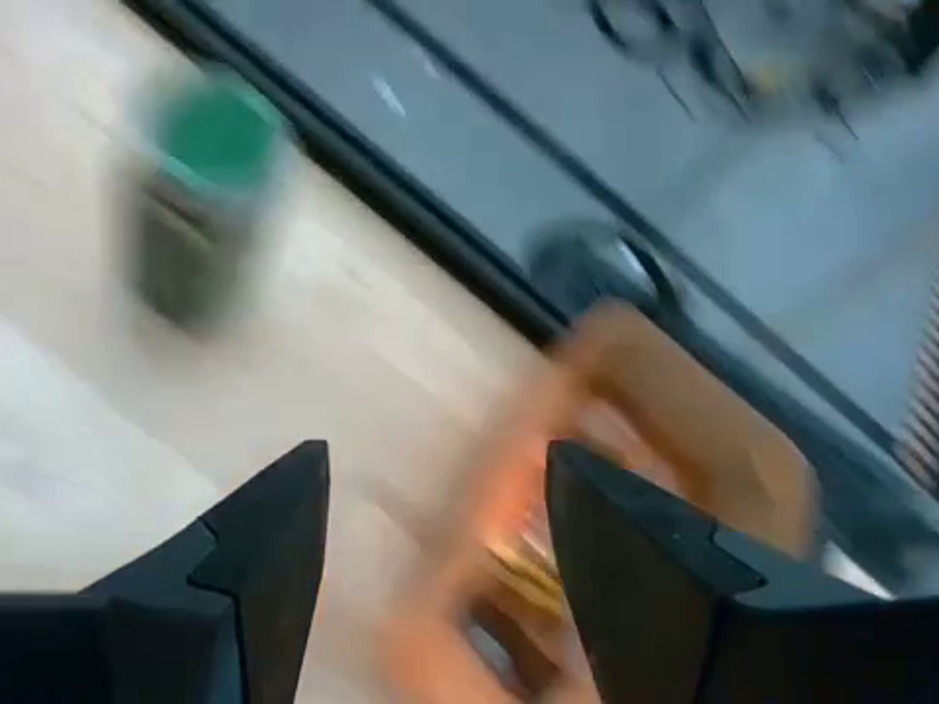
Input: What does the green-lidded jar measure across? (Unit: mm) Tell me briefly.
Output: Around 40 millimeters across.
